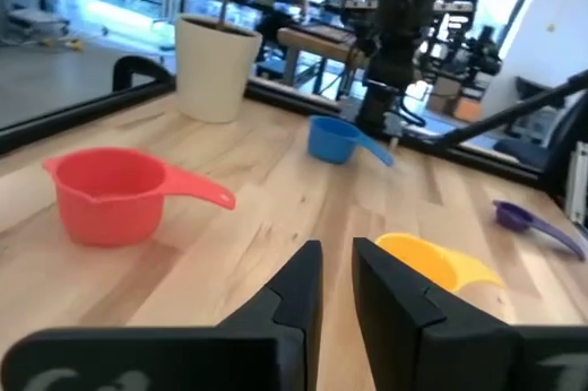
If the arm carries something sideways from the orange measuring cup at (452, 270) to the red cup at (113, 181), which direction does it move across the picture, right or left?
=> Left
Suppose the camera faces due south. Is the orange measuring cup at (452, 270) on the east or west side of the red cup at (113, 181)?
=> West
